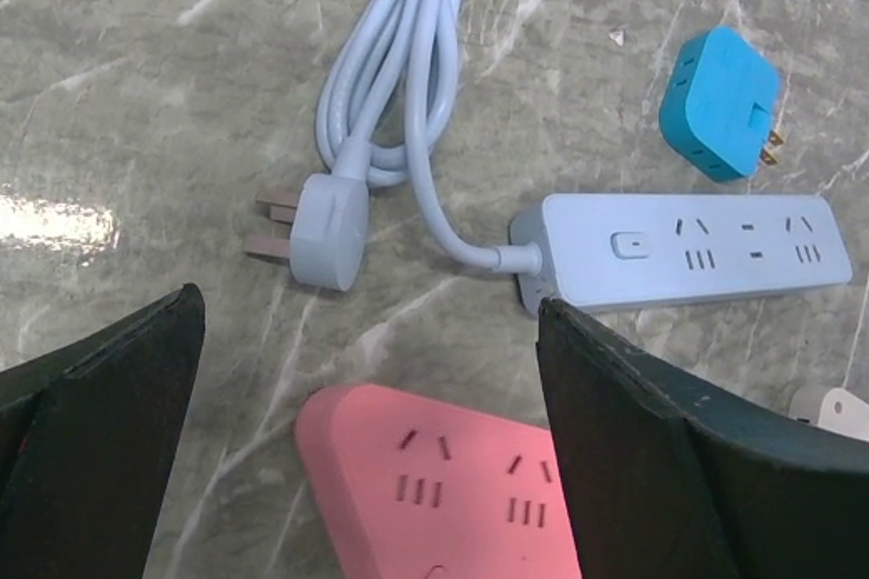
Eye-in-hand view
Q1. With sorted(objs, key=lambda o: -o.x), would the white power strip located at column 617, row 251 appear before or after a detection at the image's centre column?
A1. before

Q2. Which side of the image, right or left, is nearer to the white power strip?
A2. right

